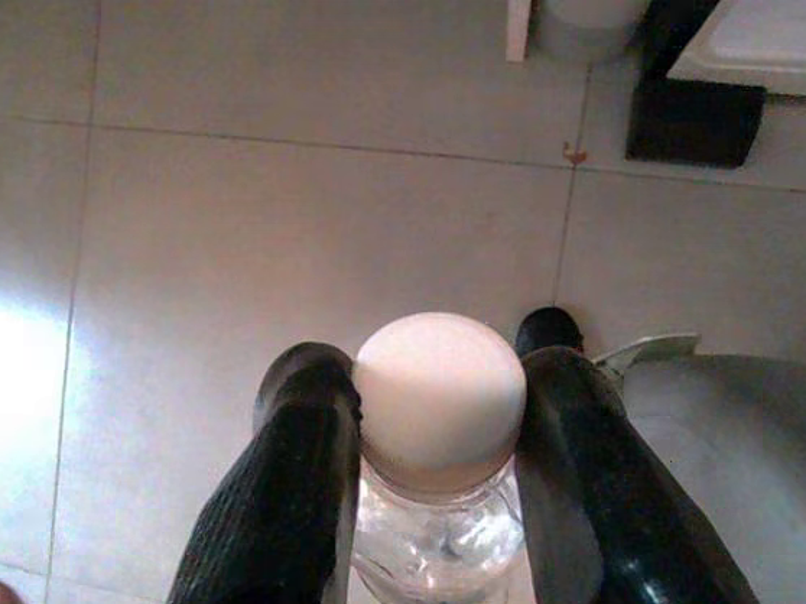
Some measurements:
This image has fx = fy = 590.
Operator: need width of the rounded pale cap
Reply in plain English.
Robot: Approximately 0.024 meters.
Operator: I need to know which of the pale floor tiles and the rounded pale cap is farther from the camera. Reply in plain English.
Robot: The pale floor tiles is the more distant one.
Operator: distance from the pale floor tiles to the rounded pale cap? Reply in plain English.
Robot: About 0.612 meters.
